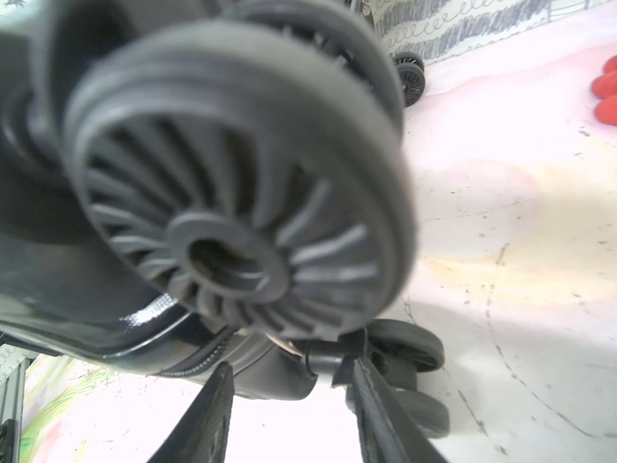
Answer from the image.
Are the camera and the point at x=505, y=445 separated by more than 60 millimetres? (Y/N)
Y
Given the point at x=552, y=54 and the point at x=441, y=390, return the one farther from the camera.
The point at x=552, y=54
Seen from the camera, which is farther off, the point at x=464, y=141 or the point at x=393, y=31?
The point at x=393, y=31
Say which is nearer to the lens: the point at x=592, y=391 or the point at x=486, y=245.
The point at x=592, y=391
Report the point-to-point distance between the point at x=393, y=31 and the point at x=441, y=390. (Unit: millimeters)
459 millimetres
